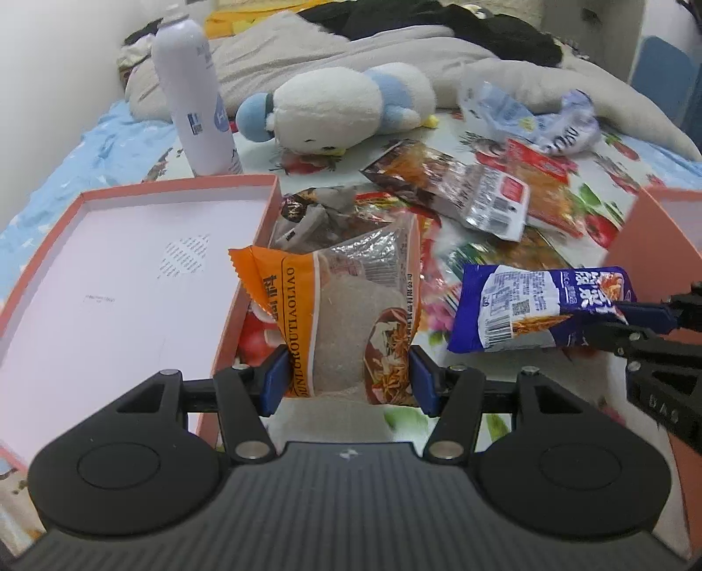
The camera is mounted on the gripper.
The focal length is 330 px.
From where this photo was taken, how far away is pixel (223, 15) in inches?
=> 46.6 inches
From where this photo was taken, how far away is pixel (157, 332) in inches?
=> 9.6 inches
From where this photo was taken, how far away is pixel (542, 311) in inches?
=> 7.1 inches
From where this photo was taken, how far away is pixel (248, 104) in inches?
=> 13.8 inches
